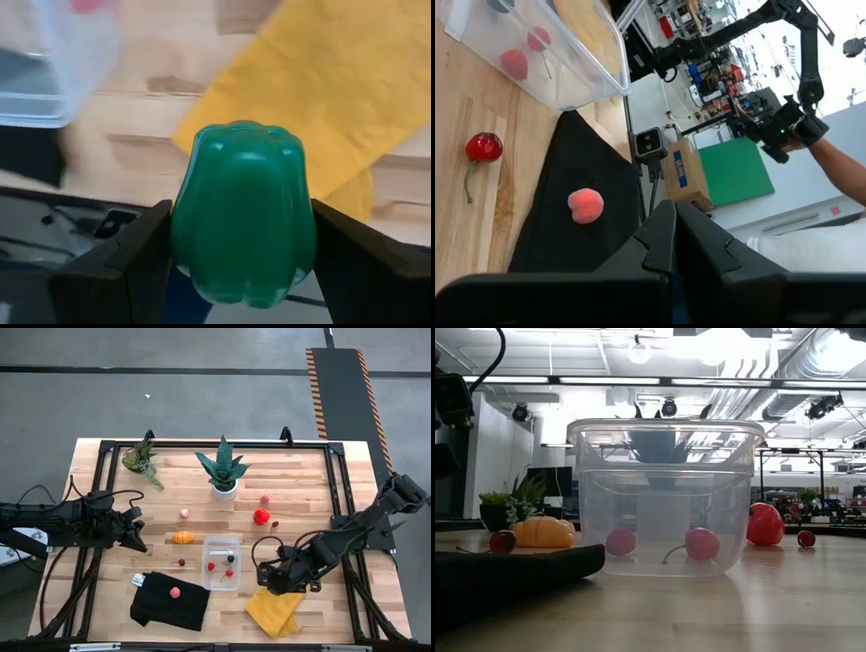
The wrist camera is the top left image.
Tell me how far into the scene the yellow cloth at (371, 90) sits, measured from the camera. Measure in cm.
18.6 cm from the camera.
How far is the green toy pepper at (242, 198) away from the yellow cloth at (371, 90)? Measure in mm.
About 154 mm.
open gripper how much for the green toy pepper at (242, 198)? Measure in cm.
Around 4.2 cm, I'd say.
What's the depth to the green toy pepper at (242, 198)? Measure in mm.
About 77 mm.
